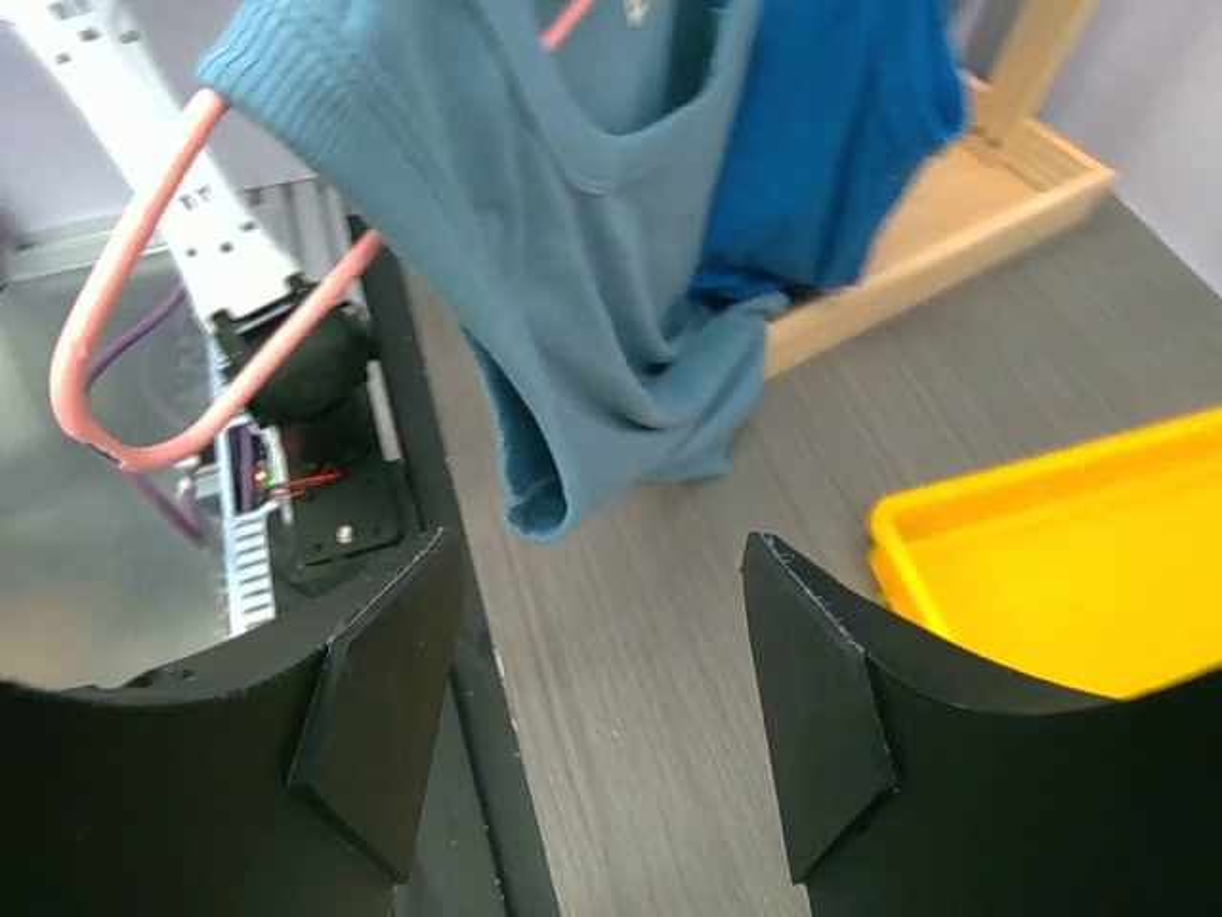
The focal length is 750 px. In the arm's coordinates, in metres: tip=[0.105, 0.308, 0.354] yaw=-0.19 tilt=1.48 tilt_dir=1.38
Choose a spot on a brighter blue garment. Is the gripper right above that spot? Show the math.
Brighter blue garment: pixel (854, 86)
Going straight down, the gripper lands at: (594, 824)
Gap right in the picture ≈ 0.134 m
Gap up in the picture ≈ 0.322 m
Picture right, in the arm's axes = (cos(yaw), sin(yaw)) = (cos(-0.19), sin(-0.19)) = (0.982, -0.189)
Picture up, in the arm's axes = (-sin(yaw), cos(yaw)) = (0.189, 0.982)
Move = gap right × picture right + gap up × picture up = 0.134 × (0.982, -0.189) + 0.322 × (0.189, 0.982) = (0.192, 0.291) m
Target = tip + move = (0.105, 0.308) + (0.192, 0.291) = (0.297, 0.599) m
Distance to move = √(0.192² + 0.291²) = 0.349 m
Lined up (within 0.02 m)? 0.349 ≥ 0.02, so no
